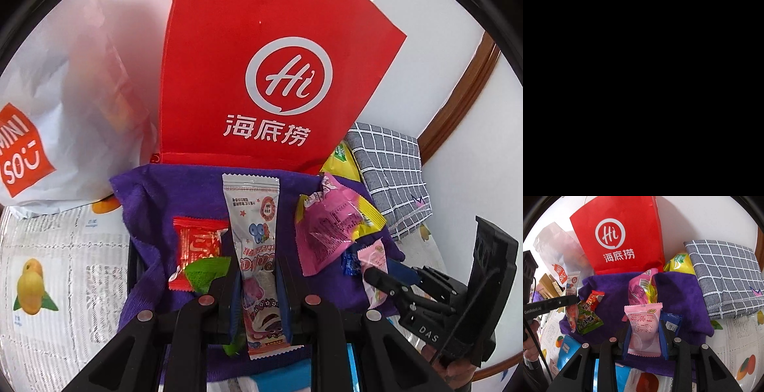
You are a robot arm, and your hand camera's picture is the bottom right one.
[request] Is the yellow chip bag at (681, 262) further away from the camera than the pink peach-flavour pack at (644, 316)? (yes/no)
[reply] yes
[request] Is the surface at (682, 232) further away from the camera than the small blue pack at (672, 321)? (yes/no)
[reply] yes
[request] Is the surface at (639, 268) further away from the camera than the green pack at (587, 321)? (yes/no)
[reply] yes
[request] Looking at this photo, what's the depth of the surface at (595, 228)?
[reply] roughly 15.4 cm
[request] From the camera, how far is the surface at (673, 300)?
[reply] roughly 20.2 cm
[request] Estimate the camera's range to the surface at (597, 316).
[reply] roughly 19.6 cm
